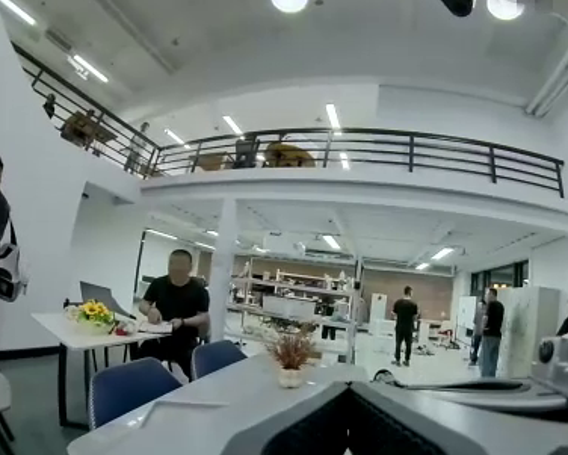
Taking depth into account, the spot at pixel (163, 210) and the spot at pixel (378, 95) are 5.0 meters apart.
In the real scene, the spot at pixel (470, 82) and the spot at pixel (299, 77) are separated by 3.0 meters, point to point.
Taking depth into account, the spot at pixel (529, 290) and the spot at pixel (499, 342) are 1.1 meters apart.
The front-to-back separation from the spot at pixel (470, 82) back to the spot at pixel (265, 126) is 3.0 meters.
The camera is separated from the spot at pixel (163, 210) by 5.3 meters.
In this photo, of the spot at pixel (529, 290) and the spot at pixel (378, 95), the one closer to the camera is the spot at pixel (529, 290).
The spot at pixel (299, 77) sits 4.0 meters from the camera.
